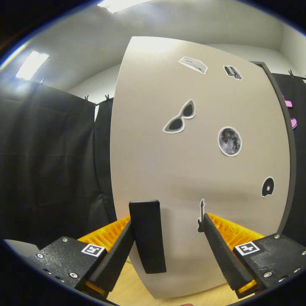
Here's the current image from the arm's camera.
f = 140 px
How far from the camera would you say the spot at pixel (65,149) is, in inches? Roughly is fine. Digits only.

35

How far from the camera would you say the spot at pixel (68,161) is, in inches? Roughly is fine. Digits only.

35

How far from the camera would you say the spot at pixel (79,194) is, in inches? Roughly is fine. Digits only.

36

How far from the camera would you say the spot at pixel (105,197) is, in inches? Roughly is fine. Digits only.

41

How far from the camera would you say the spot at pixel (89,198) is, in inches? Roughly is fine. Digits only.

38

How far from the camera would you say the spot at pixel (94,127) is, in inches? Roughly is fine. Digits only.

48

